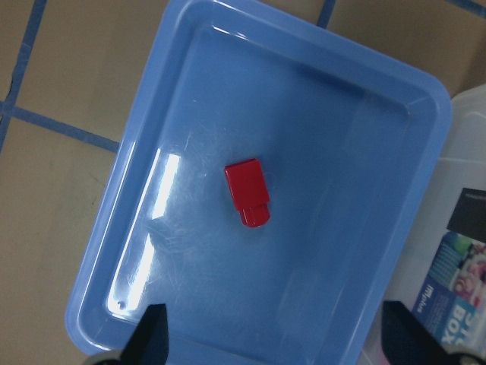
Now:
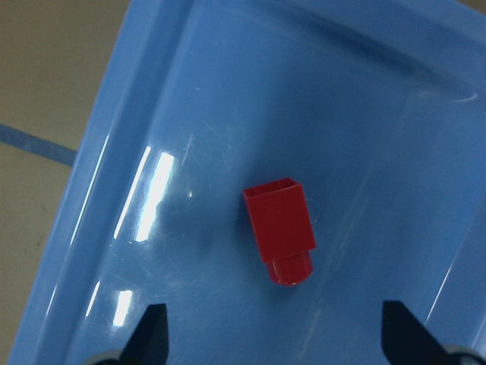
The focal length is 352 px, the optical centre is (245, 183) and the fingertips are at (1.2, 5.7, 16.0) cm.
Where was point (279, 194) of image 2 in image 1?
[245, 166]
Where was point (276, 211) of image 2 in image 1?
[243, 177]
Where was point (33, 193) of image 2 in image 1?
[89, 170]
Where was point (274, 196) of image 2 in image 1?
[242, 168]
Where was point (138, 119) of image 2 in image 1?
[156, 123]
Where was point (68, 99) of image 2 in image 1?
[112, 109]
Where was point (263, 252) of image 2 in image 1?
[236, 204]
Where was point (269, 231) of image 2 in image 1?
[239, 190]
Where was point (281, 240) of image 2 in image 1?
[247, 196]
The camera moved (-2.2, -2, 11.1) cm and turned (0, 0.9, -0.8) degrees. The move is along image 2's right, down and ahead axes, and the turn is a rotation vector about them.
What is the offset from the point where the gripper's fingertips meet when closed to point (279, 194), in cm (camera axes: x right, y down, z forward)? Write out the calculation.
Match in image 1: (245, 166)
Lens distortion: small
Without the rotation = (245, 166) rotated by (0, -0.9, 0.8) degrees = (240, 166)
Disparity in x = 240 - 279 = -39 px
Pixels from centre = 240 - 245 = -5 px
Depth = (focal length × move right - pixels from centre × move ahead) / disparity = (352 × (-2.2) - (-5) × 11.1) / (-39) = (-774.4 - (-55.5)) / (-39) = -718.9 / (-39) = 18.4 cm
Right of the camera = (x - centre x) × depth / focal length = (279 - 245) × 18.4 / 352 = 1.8 cm
Down from the camera = (y - centre y) × depth / focal length = (194 - 183) × 18.4 / 352 = 0.6 cm
From the fingertips = (right, down, depth) - fingertips = (1.8, 0.6, 18.4) - (1.2, 5.7, 16.0) = (0.6, -5.1, 2.4) cm
If I closed now, would that point be between the fingertips? no
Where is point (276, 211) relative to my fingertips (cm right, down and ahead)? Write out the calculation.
Match in image 1: (243, 177)
Lens distortion: small
Without the rotation = (243, 177) rotated by (0, -0.9, 0.8) degrees = (238, 177)
Disparity in x = 238 - 276 = -38 px
Pixels from centre = 238 - 245 = -7 px
Depth = (focal length × move right - pixels from centre × move ahead) / disparity = (352 × (-2.2) - (-7) × 11.1) / (-38) = (-774.4 - (-77.7)) / (-38) = -696.7 / (-38) = 18.3 cm
Right of the camera = (x - centre x) × depth / focal length = (276 - 245) × 18.3 / 352 = 1.6 cm
Down from the camera = (y - centre y) × depth / focal length = (211 - 183) × 18.3 / 352 = 1.5 cm
From the fingertips = (right, down, depth) - fingertips = (1.6, 1.5, 18.3) - (1.2, 5.7, 16.0) = (0.4, -4.2, 2.3) cm
If I closed now, would that point be between the fingertips? no
